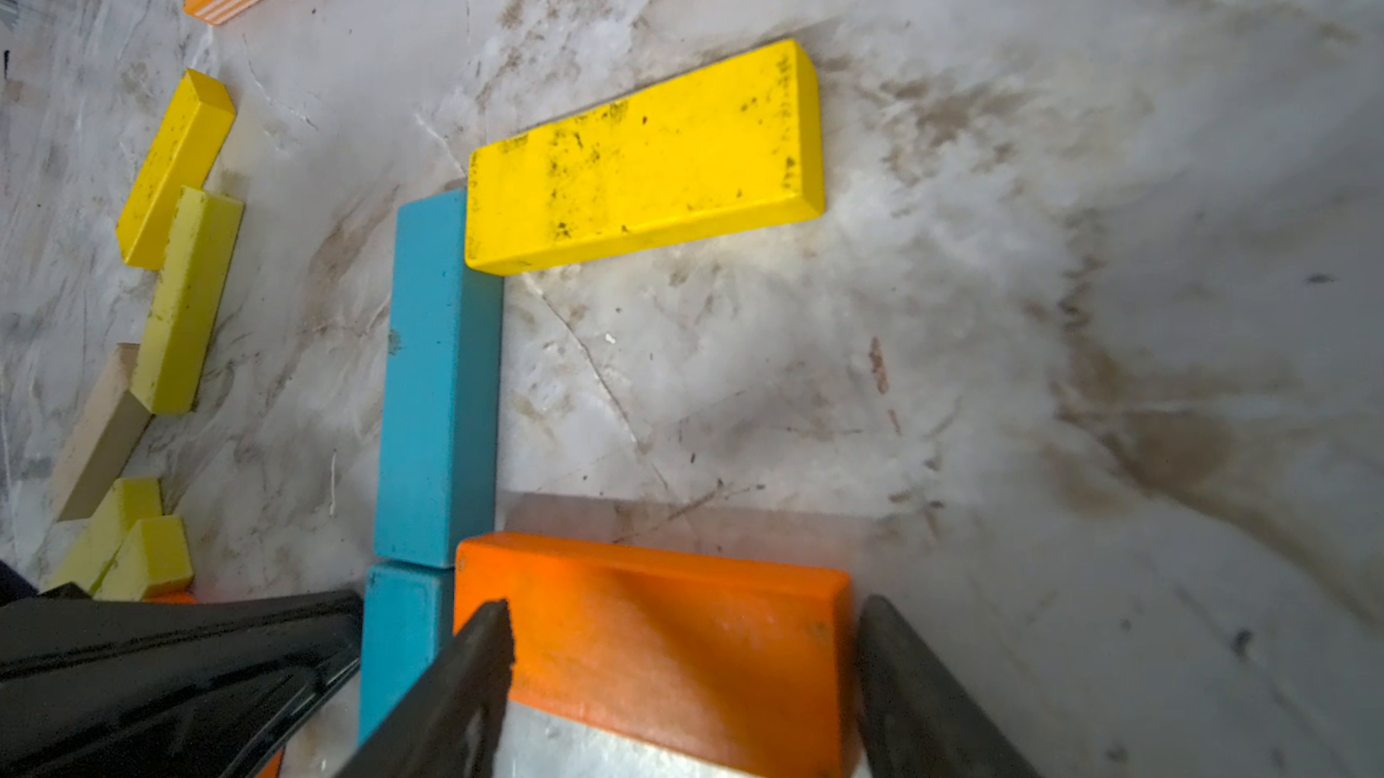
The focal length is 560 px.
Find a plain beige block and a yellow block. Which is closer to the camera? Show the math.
Plain beige block: at (111, 427), depth ≈ 25.6 cm
Yellow block: at (699, 159), depth ≈ 10.9 cm
Depths: 10.9 < 25.6
Closer to the camera: yellow block
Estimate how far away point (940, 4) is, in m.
0.104
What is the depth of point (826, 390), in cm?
10.6
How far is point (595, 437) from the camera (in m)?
0.131
